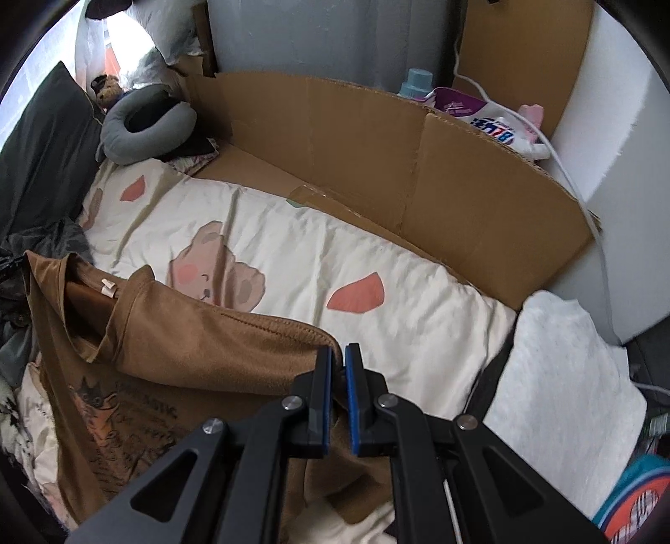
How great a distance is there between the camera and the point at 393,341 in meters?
0.316

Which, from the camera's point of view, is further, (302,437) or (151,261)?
(151,261)

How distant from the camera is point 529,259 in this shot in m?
0.264

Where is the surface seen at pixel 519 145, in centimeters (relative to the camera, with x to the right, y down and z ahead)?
(20.2, -15.3, 20.4)

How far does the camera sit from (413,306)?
13.18 inches

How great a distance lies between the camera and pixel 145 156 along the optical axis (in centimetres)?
44.7

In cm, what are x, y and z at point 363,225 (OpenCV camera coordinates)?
(4.3, -9.5, 42.3)

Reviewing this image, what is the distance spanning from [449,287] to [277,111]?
386mm

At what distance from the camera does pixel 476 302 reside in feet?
1.062

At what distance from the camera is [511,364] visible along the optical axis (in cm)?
19.8

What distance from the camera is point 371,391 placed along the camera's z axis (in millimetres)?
80

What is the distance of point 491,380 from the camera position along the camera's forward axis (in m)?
0.226

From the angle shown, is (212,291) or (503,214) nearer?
(503,214)

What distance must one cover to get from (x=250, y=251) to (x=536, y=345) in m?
0.408

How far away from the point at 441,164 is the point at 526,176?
105 mm

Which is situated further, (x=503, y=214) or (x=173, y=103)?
(x=173, y=103)

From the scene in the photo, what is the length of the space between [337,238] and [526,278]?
0.956ft

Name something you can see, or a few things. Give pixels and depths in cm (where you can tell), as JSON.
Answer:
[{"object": "brown T-shirt", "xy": [209, 347]}, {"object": "white fluffy cloth", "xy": [561, 368]}, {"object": "bedsheet", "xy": [398, 301], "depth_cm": 34.1}, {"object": "white-and-purple bag", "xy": [481, 115], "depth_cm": 23.2}, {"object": "cardboard sheet", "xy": [460, 188], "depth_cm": 27.2}, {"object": "pale blue bottle", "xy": [416, 83], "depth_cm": 29.4}]
